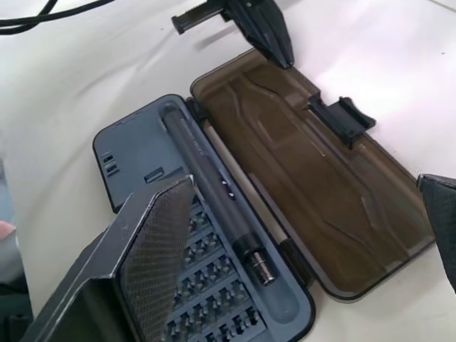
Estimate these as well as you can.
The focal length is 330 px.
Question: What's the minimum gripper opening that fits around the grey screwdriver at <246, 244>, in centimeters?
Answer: roughly 1.5 centimeters

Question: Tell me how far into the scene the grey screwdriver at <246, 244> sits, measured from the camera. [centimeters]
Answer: roughly 18.8 centimeters

